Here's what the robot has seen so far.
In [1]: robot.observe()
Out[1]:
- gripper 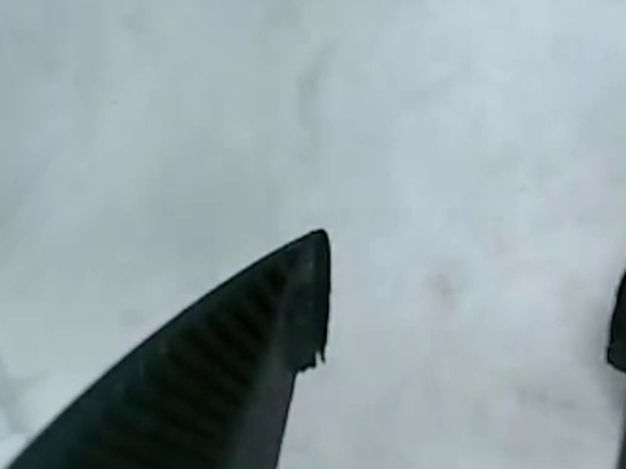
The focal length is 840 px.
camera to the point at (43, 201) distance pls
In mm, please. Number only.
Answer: 274
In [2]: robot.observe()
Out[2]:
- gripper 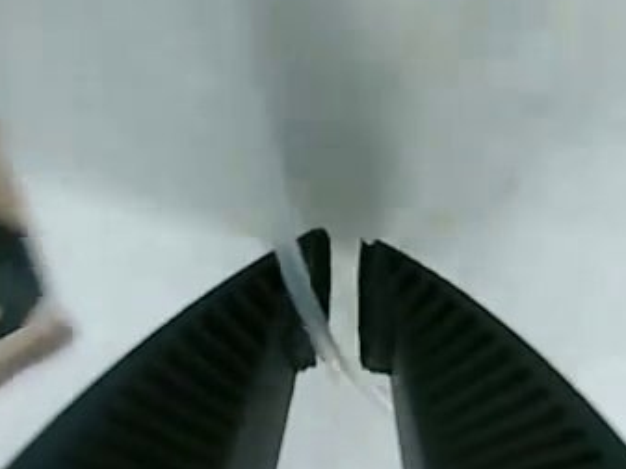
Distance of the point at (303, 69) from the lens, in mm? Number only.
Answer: 129
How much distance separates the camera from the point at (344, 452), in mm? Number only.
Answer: 166
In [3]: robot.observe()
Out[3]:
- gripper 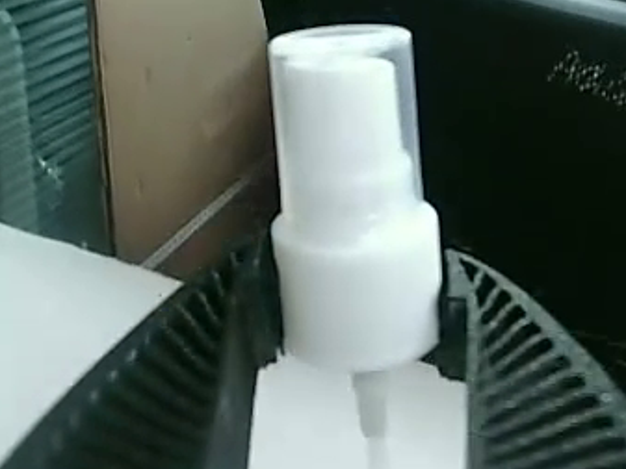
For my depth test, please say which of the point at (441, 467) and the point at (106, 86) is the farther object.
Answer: point at (106, 86)
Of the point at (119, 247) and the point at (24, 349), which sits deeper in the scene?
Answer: point at (119, 247)
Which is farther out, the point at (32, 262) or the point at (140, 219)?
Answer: point at (140, 219)
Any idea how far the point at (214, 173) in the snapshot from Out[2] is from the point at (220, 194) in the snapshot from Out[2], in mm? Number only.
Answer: 4
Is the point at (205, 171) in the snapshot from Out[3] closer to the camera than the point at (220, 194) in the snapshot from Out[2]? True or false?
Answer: False
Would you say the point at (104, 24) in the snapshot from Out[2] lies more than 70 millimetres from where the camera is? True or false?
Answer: True
